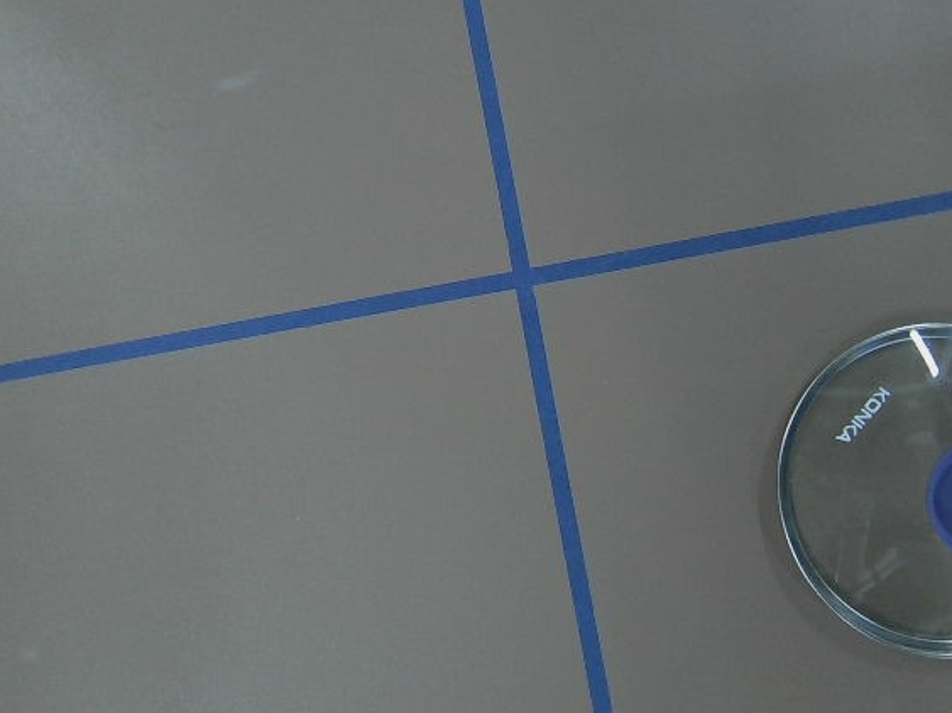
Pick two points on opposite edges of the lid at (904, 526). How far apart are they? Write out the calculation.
Real span ≈ 17.1 cm
Edge pixels: (904, 328), (904, 649)
Span in pixels = 649 - 328 = 321 px
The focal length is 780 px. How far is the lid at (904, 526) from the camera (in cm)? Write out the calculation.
Depth = focal length · real span / span in pixels = 780 · 17.1 / 321 = 41.6 cm
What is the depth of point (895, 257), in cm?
43.8
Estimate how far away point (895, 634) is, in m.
0.414
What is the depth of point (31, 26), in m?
0.473
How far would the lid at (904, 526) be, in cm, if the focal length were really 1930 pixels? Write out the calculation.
Depth = focal length · real span / span in pixels = 1930 · 17.1 / 321 = 102.8 cm
